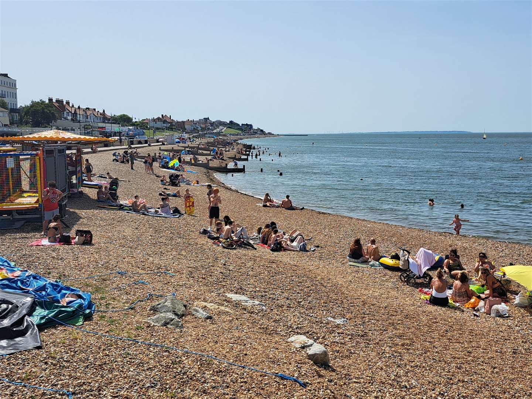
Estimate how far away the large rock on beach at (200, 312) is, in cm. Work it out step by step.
Endpoints: (192, 307), (211, 319)
Actual span ≈ 37.9 cm
Span in pixels = √((211 − 192)² + (319 − 307)²) = 22 px
Focal length ≈ 450 px
Depth = focal length × actual span / span in pixels = 450 × 37.9 / 22 = 775.2 cm
